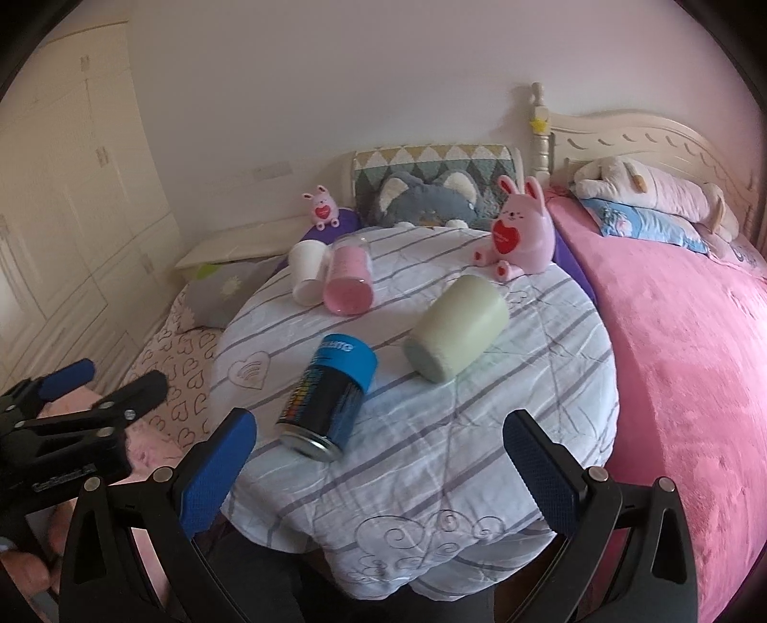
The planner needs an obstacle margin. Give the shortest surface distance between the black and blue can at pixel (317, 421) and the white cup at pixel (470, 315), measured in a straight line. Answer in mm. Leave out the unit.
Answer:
29
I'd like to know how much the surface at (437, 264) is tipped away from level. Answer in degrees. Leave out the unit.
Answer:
0
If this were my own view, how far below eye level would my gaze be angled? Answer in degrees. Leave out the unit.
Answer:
38
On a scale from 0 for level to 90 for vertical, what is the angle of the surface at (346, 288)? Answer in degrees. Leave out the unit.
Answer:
84
